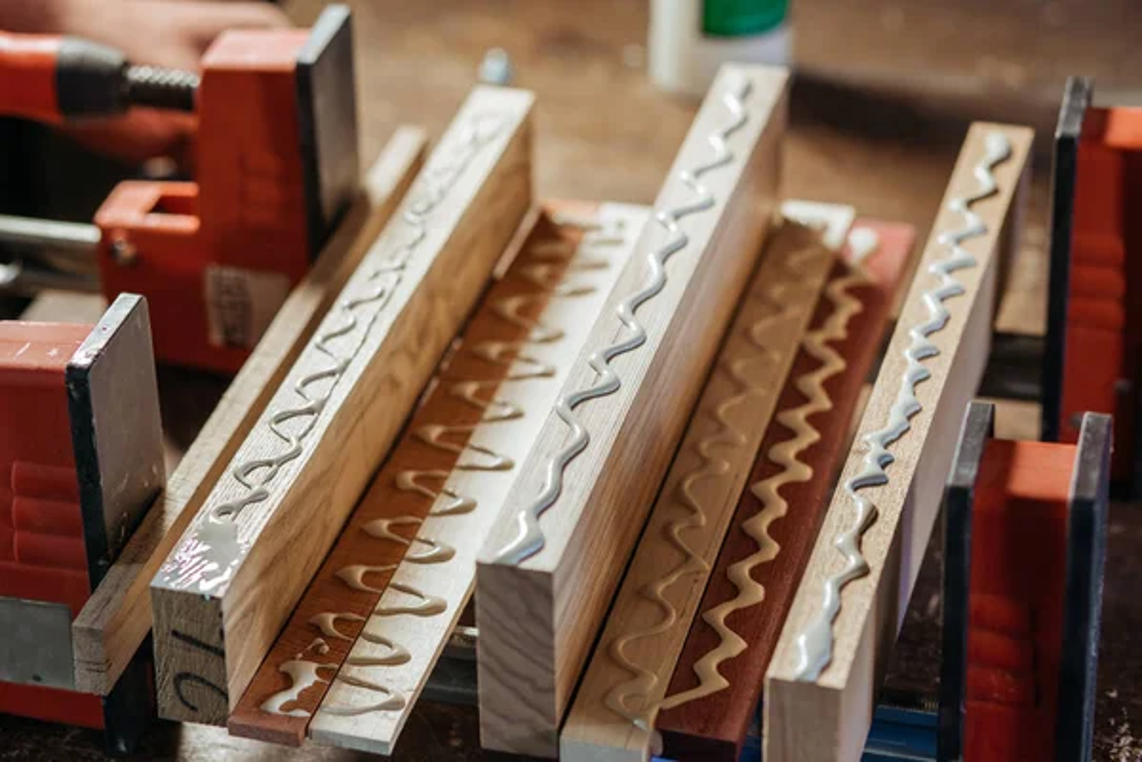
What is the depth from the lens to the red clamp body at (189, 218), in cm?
123.9
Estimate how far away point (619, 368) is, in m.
1.048
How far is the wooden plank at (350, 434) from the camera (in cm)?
107.9
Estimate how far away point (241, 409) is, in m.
1.108
